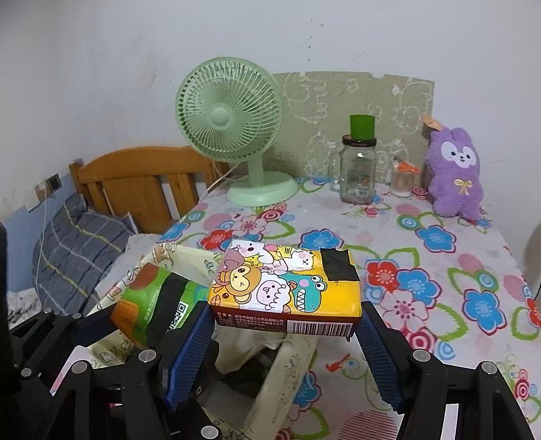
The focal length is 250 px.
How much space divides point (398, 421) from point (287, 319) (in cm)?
18.9

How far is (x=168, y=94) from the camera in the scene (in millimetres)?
678

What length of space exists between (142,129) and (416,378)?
961 mm

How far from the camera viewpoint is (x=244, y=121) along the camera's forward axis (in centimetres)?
42.7

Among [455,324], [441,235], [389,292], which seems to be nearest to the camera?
[455,324]

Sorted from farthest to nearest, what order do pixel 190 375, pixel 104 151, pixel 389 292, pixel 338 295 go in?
pixel 104 151, pixel 389 292, pixel 338 295, pixel 190 375

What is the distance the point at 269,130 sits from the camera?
449 mm

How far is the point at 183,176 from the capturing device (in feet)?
2.58

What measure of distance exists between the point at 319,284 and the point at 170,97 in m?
0.79

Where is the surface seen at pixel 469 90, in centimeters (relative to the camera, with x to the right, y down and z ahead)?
(46.8, -33.0, 39.8)

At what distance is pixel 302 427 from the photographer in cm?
17.1

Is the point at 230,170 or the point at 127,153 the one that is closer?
the point at 230,170

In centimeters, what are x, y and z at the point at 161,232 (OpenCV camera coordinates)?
(-45.4, 4.5, 97.4)

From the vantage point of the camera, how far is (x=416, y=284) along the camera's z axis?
0.993 feet

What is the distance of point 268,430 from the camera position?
0.419ft

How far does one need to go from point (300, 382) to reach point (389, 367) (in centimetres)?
16.5

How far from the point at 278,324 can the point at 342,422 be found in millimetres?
164

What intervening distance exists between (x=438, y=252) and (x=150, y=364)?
0.43m

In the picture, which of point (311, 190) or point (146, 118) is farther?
point (146, 118)

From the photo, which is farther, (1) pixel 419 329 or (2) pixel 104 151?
(2) pixel 104 151

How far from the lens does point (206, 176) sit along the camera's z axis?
2.439 feet

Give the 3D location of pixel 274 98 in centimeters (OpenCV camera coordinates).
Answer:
(0.6, -21.8, 41.3)

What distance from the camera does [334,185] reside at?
2.008ft
